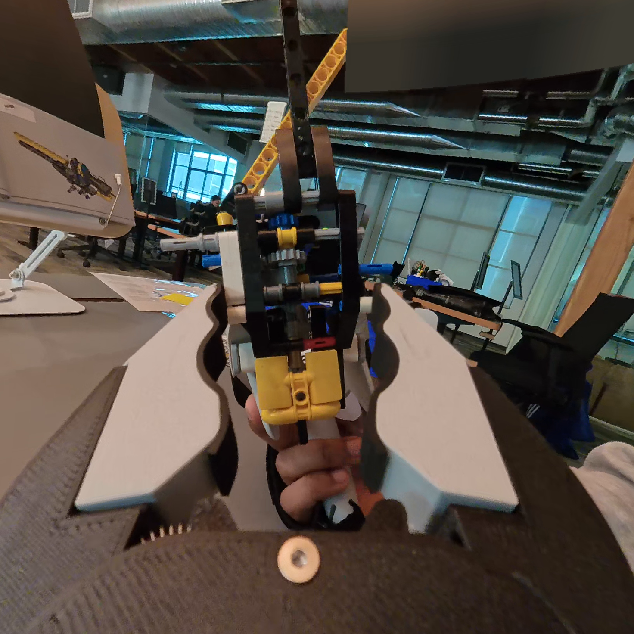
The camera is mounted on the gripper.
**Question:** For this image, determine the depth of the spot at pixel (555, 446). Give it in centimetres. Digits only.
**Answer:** 232.1

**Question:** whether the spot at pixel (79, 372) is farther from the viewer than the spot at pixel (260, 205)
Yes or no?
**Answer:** yes

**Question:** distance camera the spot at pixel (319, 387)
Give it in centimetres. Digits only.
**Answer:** 16.1

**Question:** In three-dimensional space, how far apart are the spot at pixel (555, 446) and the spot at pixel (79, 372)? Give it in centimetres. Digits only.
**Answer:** 278.6

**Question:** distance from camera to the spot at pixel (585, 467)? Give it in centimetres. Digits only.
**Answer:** 31.1

